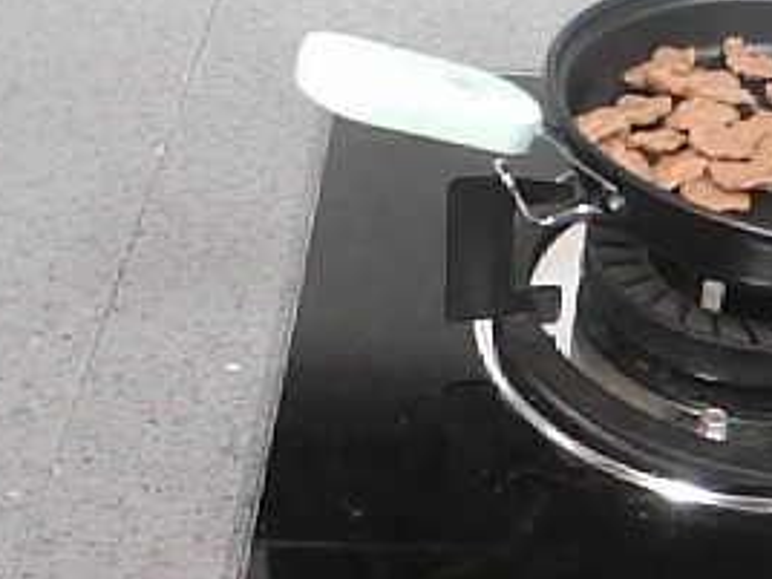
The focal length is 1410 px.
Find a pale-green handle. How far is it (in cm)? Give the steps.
Position in the image: (378, 84)
Edges: (298, 64), (541, 125)
Apparent size = √((541 − 298)² + (125 − 64)²) = 251 px
Physical size ≈ 6.3 cm
Depth = focal length × physical size / apparent size = 1410 × 6.3 / 251 = 35.4 cm
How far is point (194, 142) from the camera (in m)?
0.543
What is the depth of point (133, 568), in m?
0.382
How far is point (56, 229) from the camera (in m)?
0.494
